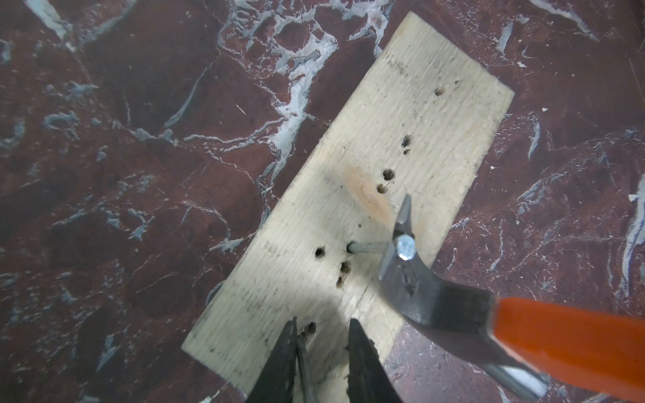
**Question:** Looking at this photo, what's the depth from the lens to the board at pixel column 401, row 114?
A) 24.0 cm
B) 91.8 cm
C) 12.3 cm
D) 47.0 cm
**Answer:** C

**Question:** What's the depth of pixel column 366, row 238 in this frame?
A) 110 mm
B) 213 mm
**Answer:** A

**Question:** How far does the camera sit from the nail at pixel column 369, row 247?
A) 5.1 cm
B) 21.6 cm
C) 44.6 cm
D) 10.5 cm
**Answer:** D

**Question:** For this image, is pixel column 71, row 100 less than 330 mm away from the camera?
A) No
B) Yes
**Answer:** B

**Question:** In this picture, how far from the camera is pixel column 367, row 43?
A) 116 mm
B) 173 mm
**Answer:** B

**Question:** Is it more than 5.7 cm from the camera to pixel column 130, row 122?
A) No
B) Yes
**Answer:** B

